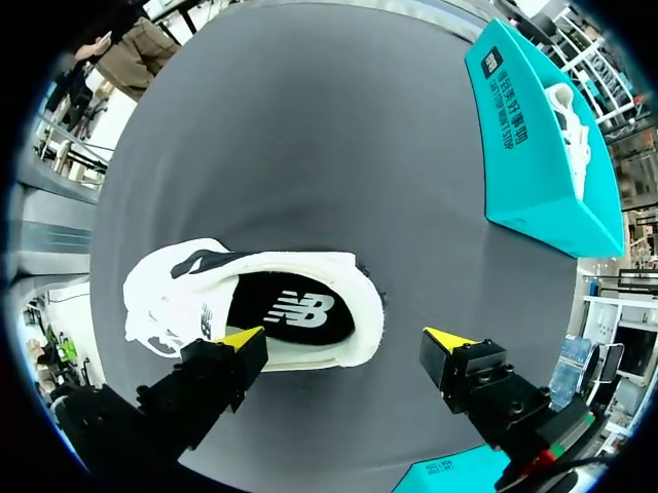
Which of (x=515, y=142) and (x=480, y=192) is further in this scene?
(x=480, y=192)

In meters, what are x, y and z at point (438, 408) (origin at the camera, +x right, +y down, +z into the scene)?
(0.128, 0.214, 0.220)

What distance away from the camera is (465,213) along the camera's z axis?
0.230 m

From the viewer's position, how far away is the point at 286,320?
16.7 centimetres

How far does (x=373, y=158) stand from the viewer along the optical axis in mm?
224

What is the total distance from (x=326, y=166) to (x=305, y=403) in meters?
0.274

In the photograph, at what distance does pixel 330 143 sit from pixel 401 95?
0.436ft

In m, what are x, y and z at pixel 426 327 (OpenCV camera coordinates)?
(0.091, 0.084, 0.222)

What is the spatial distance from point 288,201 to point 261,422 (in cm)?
28.2

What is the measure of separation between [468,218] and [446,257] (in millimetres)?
59

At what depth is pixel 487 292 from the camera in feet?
0.753

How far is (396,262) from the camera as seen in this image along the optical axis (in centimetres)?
22.2

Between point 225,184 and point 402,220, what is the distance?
20.3 centimetres

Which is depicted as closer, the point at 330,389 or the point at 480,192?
the point at 330,389

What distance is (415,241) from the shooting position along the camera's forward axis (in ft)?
0.736

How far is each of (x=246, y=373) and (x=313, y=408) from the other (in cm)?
19.2

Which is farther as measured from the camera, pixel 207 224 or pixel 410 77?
pixel 410 77

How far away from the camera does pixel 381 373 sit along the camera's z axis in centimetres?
21.7

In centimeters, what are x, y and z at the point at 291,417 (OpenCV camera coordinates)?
(-6.7, 20.6, 20.6)

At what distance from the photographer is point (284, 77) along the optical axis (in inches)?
8.72

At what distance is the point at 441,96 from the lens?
0.237 meters
